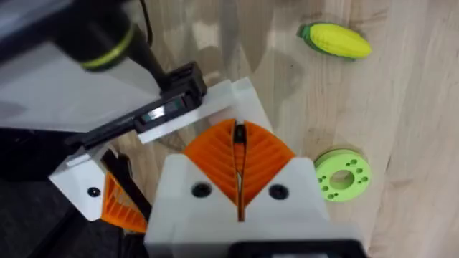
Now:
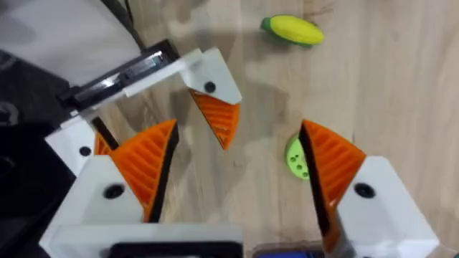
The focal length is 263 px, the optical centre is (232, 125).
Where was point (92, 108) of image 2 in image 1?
[100, 146]
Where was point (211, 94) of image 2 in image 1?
hidden
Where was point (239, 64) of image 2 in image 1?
[268, 74]
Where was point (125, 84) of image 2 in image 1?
[142, 131]
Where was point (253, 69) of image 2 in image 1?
[284, 80]
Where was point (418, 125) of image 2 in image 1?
out of view
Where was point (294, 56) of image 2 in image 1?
[333, 68]
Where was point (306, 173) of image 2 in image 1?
[332, 196]
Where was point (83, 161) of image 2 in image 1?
[90, 202]
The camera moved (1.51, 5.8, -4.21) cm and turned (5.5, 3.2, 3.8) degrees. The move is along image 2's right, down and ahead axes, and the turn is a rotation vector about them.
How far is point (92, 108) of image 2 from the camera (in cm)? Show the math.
Same point in image 1: (100, 146)
Lens distortion: small
Corrected for the turn = (100, 146) rotated by (-5.5, -3.2, -3.8) degrees = (82, 182)
Parallax in y = 182 - 108 = 74 px
Pixels from centre = 182 - 125 = 57 px
Depth = (focal length * move down - pixels from centre * move ahead) / parallax = (263 * 5.8 - 57 * (-4.21)) / 74 = (1525.4 - (-239.97)) / 74 = 1765.37 / 74 = 23.9 cm
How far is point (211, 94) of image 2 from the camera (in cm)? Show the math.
Same point in image 1: hidden, so can't triangulate
Depth by eye ~ 24.0 cm
